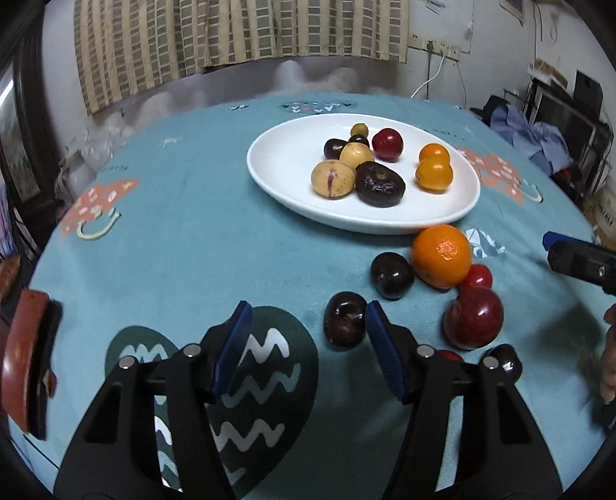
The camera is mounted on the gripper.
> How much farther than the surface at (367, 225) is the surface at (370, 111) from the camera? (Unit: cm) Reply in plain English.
The surface at (370, 111) sits 24.3 centimeters further back.
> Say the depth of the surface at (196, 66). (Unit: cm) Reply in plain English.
About 59.0 centimeters from the camera.
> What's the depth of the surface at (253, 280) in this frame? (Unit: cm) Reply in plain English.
The depth is 16.0 centimeters.
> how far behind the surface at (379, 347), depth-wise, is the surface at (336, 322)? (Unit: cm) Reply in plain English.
by 2.3 centimeters
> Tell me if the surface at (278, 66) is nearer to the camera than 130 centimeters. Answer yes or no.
yes
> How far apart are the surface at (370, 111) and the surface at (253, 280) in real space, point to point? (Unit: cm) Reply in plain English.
It's about 40.4 centimeters.
